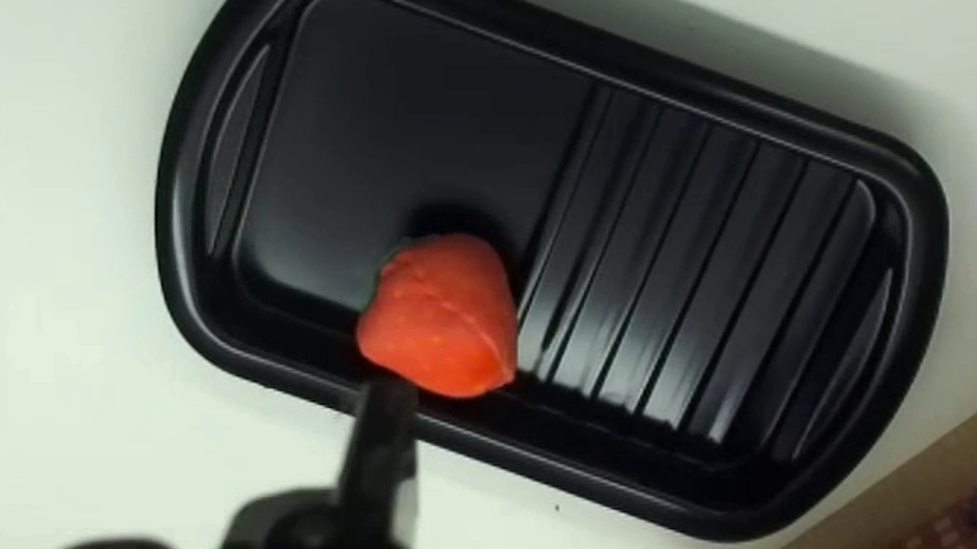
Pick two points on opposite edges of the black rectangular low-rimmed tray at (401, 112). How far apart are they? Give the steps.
Actual span ≈ 26.2 cm
Edges: (170, 110), (911, 384)
Span in pixels = √((911 − 170)² + (384 − 110)²) = 790 px
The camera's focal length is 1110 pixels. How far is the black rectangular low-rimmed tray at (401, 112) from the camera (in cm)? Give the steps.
Depth = focal length × actual span / span in pixels = 1110 × 26.2 / 790 = 36.8 cm
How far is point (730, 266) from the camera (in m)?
0.390
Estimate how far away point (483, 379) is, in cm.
36.4
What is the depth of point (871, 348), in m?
0.374
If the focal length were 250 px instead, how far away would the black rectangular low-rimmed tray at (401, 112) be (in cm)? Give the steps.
Depth = focal length × actual span / span in pixels = 250 × 26.2 / 790 = 8.3 cm
